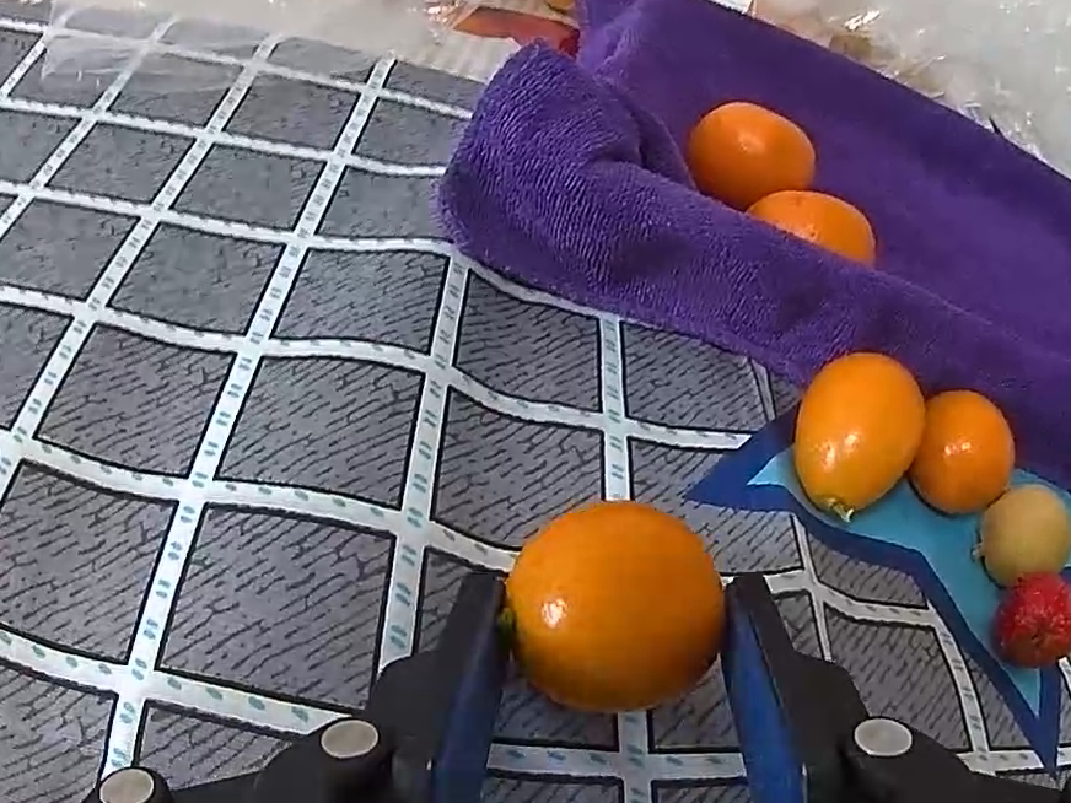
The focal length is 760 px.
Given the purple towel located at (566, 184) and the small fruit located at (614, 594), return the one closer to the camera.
small fruit

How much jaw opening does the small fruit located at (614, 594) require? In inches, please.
1.3

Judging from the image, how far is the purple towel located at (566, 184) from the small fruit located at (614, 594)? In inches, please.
4.0

